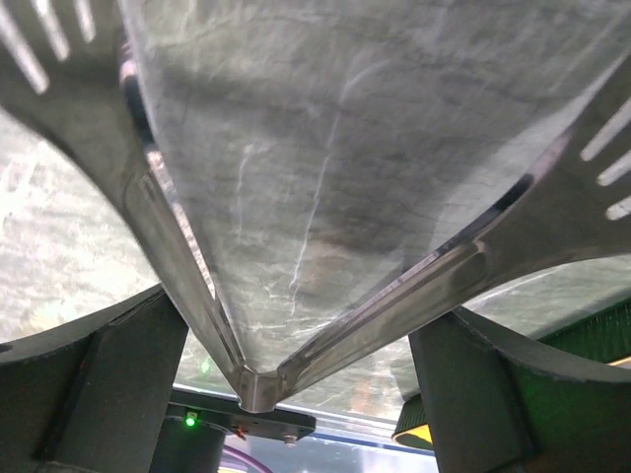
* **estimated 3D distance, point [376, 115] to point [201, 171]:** 0.053 metres
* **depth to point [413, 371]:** 0.220 metres
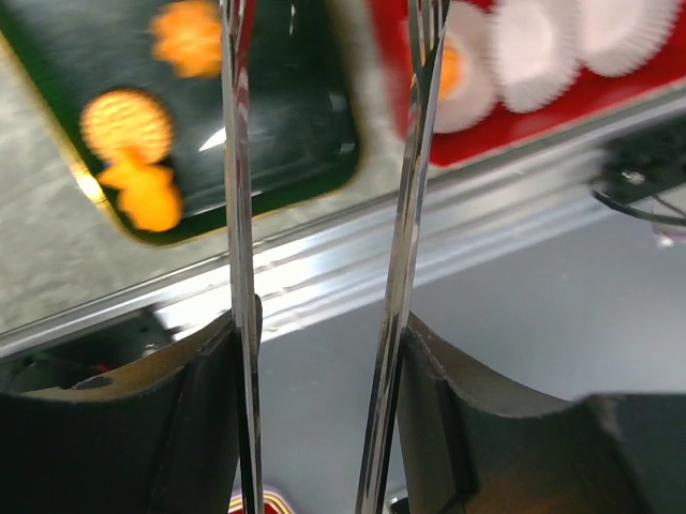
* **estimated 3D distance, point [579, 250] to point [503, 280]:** 0.081 metres
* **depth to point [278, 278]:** 0.359 metres
